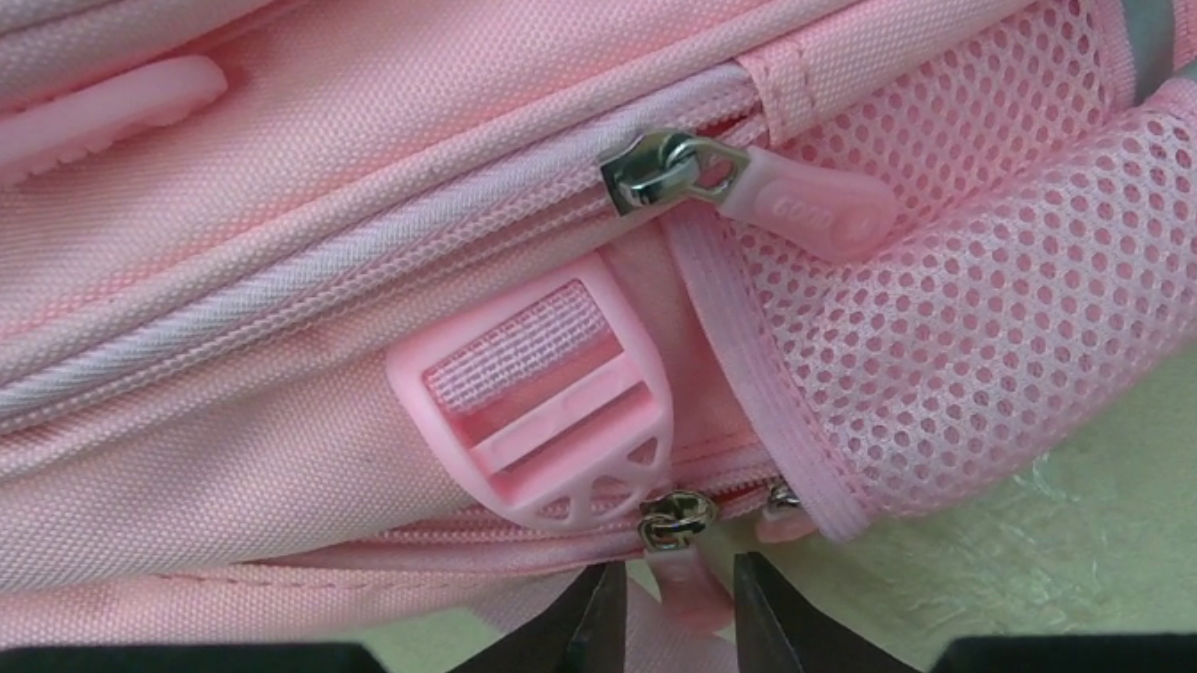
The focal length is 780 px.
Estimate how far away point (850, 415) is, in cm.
9.7
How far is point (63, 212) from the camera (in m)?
0.08
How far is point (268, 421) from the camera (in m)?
0.09
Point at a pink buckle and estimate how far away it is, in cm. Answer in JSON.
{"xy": [592, 435], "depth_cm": 9.4}
